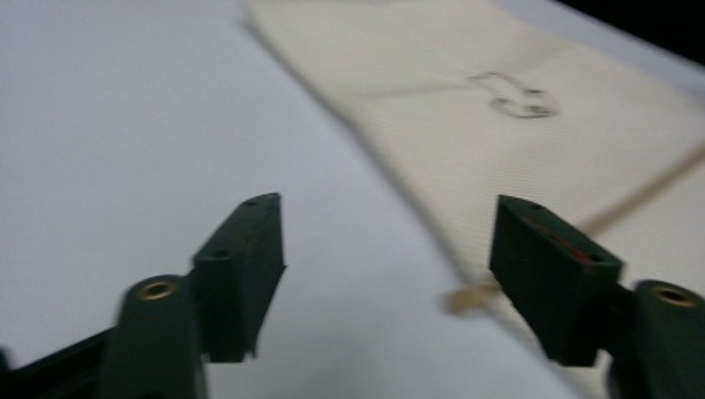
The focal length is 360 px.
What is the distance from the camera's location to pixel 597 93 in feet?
1.080

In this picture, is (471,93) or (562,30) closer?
(471,93)

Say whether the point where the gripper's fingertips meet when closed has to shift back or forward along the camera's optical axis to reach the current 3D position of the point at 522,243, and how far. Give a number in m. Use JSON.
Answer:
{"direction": "back", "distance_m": 0.029}

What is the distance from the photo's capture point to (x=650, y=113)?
0.320m

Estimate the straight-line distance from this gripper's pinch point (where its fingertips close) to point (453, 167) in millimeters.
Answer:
124

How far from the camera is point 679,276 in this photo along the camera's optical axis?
7.65 inches

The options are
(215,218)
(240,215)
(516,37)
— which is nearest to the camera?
(240,215)

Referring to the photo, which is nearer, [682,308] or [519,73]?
[682,308]

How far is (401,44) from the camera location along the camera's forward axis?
0.326 meters

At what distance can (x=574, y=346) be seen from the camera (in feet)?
0.235

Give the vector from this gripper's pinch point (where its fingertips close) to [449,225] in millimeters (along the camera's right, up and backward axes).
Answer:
(42, -6, -77)

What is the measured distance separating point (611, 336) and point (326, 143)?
177 millimetres

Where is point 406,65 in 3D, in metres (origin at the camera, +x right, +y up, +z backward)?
(0.045, 0.112, -0.302)

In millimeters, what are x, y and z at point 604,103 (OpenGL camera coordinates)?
(223, 85, -318)

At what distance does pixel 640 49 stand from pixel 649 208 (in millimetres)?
323

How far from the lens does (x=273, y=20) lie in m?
0.313

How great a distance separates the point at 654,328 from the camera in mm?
57

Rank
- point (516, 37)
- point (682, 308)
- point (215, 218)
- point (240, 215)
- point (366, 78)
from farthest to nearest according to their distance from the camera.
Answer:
1. point (516, 37)
2. point (366, 78)
3. point (215, 218)
4. point (240, 215)
5. point (682, 308)

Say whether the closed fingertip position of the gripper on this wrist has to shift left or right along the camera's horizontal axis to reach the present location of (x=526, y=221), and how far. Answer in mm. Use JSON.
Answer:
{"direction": "right", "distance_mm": 31}

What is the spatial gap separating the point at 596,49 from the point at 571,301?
0.457 m

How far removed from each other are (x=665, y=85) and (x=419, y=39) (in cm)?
26.6

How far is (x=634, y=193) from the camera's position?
236 mm

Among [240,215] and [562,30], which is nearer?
[240,215]

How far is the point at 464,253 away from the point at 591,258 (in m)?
0.113

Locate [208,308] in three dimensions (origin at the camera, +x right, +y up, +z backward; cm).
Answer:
(-2.8, -2.1, -7.0)

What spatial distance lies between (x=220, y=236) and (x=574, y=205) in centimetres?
21.6

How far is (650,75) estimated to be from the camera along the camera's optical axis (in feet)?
1.260
